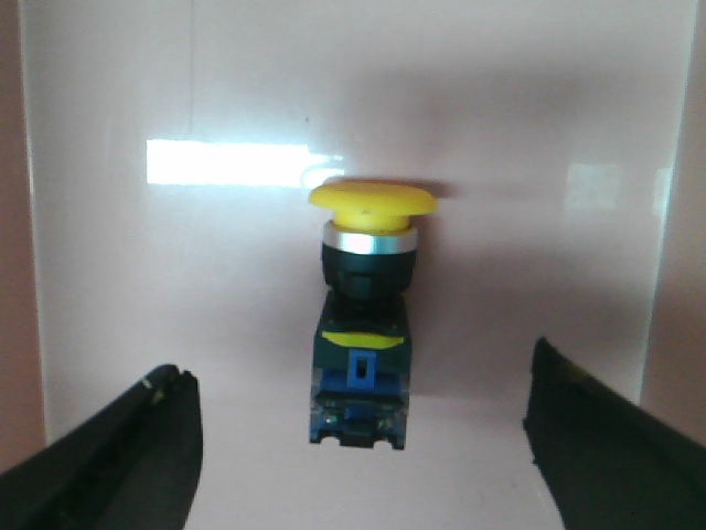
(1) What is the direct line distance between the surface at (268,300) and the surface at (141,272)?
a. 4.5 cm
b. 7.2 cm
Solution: a
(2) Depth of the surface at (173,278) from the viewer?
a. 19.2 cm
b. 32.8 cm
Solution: a
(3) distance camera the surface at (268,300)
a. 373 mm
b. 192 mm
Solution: b
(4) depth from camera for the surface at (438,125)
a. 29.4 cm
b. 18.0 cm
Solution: b
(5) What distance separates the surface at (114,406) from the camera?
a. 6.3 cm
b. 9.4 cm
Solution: b
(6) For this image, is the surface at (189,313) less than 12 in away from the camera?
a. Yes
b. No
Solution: a
